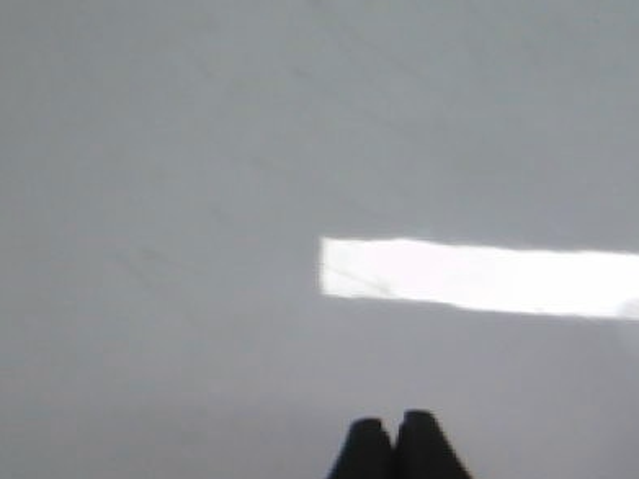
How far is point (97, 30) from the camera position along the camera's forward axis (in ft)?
1.22

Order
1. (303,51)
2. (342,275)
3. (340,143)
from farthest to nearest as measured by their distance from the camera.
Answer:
(303,51), (340,143), (342,275)

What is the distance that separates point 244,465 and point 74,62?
19.4 cm

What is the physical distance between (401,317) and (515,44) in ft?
0.45

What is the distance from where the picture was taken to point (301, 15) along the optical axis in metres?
0.37

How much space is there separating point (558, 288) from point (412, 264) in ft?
0.18

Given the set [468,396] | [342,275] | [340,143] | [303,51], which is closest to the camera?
[468,396]

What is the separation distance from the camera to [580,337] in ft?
0.94

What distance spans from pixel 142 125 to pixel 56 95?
0.137 ft

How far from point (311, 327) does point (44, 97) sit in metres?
0.16

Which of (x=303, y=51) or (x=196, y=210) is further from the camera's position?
(x=303, y=51)

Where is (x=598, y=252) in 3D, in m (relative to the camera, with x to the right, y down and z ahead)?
(0.107, 0.005, 0.300)

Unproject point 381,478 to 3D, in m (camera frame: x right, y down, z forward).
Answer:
(0.007, 0.028, 0.093)

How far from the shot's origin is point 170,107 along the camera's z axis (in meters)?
0.35

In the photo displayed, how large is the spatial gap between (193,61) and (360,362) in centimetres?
15.7

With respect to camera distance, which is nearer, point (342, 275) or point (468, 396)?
point (468, 396)

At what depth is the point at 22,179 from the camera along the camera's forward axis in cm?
34.2

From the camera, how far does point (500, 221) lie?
310 mm

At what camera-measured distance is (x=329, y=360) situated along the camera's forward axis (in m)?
0.29

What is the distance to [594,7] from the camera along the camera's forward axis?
0.35m

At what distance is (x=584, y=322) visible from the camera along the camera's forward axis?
0.29 m

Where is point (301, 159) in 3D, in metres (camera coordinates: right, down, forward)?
(-0.007, -0.033, 0.333)

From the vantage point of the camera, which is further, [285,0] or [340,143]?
[285,0]
